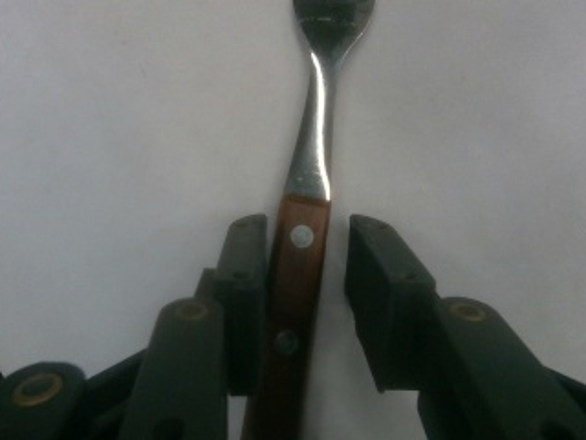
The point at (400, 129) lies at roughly 4.5in from the camera.
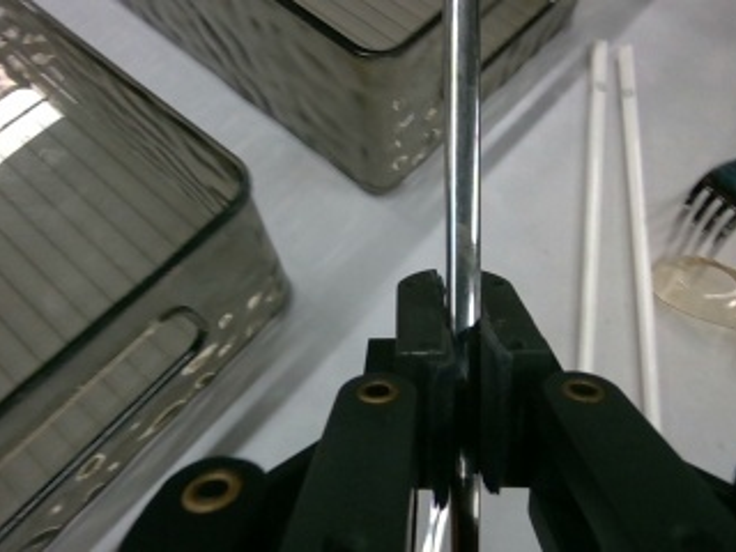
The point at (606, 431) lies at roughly 2.4in from the camera.
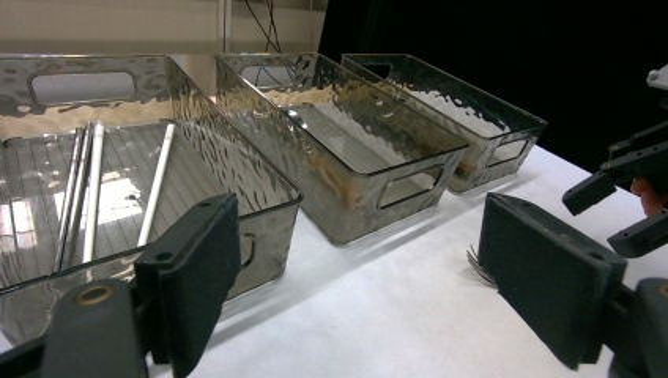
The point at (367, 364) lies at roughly 8.5in from the camera.
